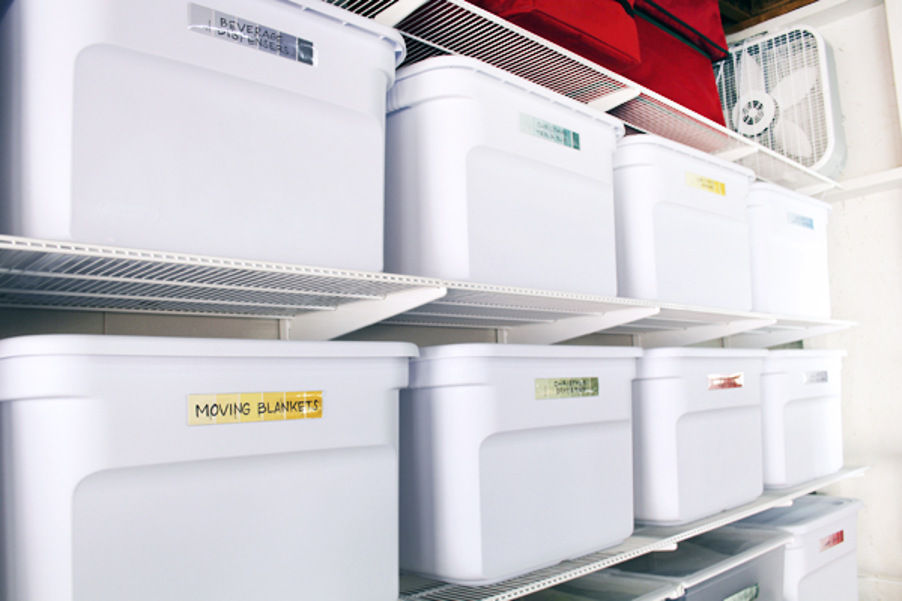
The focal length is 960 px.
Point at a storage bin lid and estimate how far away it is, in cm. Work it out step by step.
Location: (511, 83)
Endpoints: (403, 68), (623, 122)
Span in pixels = sqrt((623 - 403)^2 + (122 - 68)^2) = 227 px
Physical span ≈ 42.7 cm
Depth = focal length * physical span / span in pixels = 960 * 42.7 / 227 = 180.6 cm
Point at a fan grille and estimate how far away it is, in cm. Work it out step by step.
Location: (776, 72)
Endpoints: (770, 38), (785, 176)
Span in pixels = sqrt((785 - 770)^2 + (176 - 38)^2) = 139 px
Physical span ≈ 45.1 cm
Depth = focal length * physical span / span in pixels = 960 * 45.1 / 139 = 311.5 cm
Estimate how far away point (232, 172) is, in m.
1.47
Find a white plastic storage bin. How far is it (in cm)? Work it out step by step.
Location: (496, 181)
Endpoints: (388, 99), (614, 268)
Span in pixels = sqrt((614 - 388)^2 + (268 - 99)^2) = 282 px
Physical span ≈ 53.7 cm
Depth = focal length * physical span / span in pixels = 960 * 53.7 / 282 = 182.8 cm
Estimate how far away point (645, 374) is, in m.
2.25
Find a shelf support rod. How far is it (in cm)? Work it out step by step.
Location: (360, 314)
Endpoints: (289, 334), (447, 290)
Span in pixels = sqrt((447 - 289)^2 + (334 - 290)^2) = 164 px
Physical span ≈ 31.8 cm
Depth = focal length * physical span / span in pixels = 960 * 31.8 / 164 = 186.1 cm
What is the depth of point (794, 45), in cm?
312.0
